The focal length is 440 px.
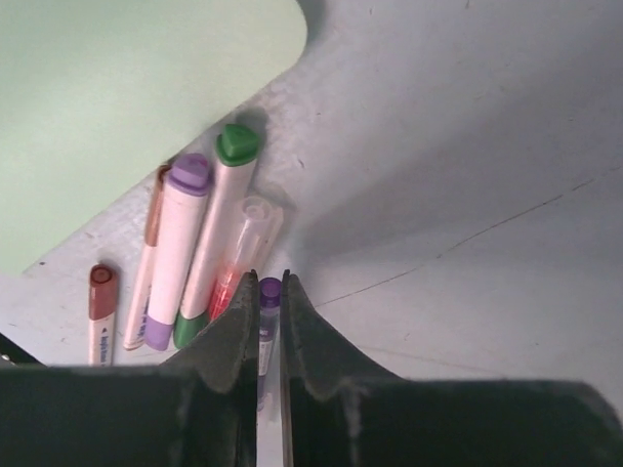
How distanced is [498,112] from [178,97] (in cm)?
8.4

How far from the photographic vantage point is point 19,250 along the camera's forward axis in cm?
20.3

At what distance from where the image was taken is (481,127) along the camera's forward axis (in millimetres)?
110

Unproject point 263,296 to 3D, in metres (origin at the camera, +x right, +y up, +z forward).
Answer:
(-0.013, -0.017, 0.118)

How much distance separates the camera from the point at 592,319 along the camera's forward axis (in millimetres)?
141

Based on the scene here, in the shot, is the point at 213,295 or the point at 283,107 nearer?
the point at 283,107

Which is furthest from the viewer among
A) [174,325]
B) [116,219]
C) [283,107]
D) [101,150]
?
[174,325]

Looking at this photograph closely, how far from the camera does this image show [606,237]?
121 mm

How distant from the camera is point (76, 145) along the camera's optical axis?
0.147 m

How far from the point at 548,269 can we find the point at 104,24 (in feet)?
0.469

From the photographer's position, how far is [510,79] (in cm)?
10.1

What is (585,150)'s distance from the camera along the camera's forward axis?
108 mm

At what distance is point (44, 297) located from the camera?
0.231m

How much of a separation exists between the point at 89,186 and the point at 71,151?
0.015 meters

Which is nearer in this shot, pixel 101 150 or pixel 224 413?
pixel 224 413

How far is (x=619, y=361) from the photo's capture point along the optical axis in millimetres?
149

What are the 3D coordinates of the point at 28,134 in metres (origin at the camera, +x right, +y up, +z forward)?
(-0.102, 0.036, 0.150)

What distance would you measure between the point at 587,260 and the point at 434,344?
2.42 inches

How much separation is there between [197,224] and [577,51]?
10.6 cm

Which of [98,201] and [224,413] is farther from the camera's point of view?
[98,201]

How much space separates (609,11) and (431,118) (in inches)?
1.51

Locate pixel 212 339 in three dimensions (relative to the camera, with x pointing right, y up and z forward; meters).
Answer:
(-0.020, -0.021, 0.087)

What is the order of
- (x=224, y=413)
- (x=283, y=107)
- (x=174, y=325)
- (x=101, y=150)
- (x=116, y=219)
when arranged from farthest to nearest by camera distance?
(x=174, y=325), (x=116, y=219), (x=101, y=150), (x=283, y=107), (x=224, y=413)
